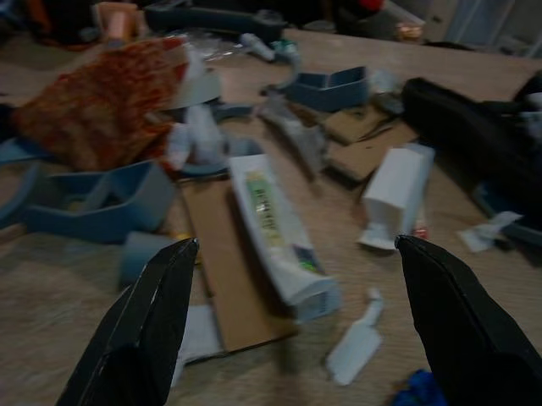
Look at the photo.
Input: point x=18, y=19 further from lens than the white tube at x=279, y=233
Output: Yes
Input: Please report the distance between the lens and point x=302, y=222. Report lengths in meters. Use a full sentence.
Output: In camera coordinates, point x=302, y=222 has a depth of 0.239 meters.
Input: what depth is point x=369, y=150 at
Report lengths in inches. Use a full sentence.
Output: Point x=369, y=150 has a depth from the camera of 11.7 inches.
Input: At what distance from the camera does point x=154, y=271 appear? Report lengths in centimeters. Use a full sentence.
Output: The z-distance from the camera to point x=154, y=271 is 8.2 centimeters.
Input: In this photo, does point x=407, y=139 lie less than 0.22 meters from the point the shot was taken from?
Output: No
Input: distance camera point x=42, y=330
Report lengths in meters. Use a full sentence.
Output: Along the camera's viewing axis, point x=42, y=330 is 0.172 meters out.
